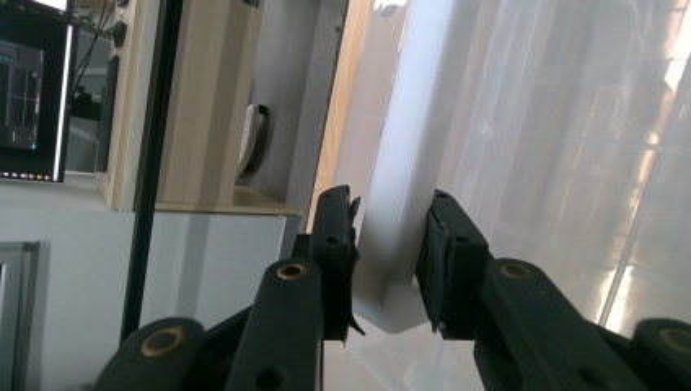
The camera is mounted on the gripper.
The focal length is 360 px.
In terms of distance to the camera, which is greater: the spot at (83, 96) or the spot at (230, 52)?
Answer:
spot at (83, 96)
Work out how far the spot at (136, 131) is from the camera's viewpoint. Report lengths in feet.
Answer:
3.8
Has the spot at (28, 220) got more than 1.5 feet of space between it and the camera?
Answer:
Yes.
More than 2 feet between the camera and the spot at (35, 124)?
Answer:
Yes.
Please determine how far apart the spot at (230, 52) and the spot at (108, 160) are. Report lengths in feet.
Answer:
2.0
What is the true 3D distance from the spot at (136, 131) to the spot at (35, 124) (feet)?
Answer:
1.6
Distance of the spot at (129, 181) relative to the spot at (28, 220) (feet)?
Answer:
0.9
